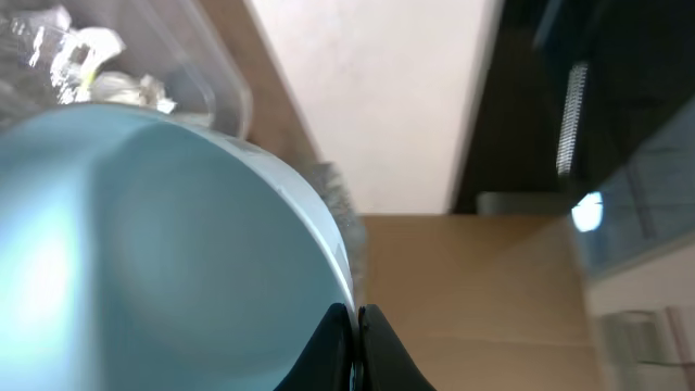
**Given the point at (92,251) and the point at (445,362), return the one closer to the camera.**
point at (92,251)

**I want to know how far the point at (630,282) is from the camera. Give it in inches. Just the number.**
76.9

**How far does the camera sit from the point at (454,338) in inches? Just the number.**
43.8

**The point at (167,265) vs the point at (438,333): is the first one nearer the camera? Answer yes or no.**
yes

**What is the depth value of the point at (367,97) in inches? Just the number.**
27.9

**Please estimate how far the point at (367,97) lies from the point at (167,265). Give it in inches. Just the number.**
24.4

